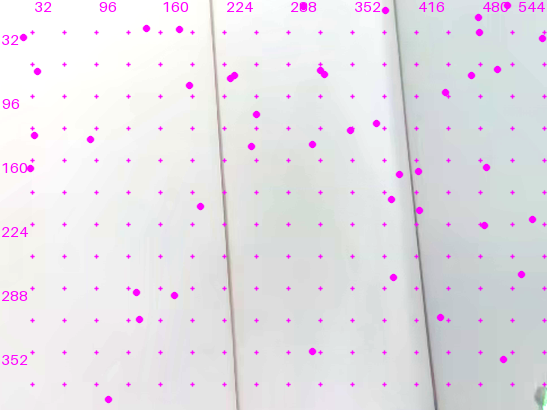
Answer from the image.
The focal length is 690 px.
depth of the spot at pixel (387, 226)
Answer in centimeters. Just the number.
85.5

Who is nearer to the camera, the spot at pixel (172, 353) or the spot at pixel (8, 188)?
spot at pixel (8, 188)

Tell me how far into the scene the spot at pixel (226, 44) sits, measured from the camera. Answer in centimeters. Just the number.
65.9

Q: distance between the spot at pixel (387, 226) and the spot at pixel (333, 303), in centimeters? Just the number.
17.7

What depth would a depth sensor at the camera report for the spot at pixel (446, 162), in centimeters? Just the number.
91.7

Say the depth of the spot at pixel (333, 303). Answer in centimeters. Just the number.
71.5

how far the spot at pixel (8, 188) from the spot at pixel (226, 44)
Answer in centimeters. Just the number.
29.3

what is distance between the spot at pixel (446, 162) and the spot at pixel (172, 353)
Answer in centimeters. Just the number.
52.8

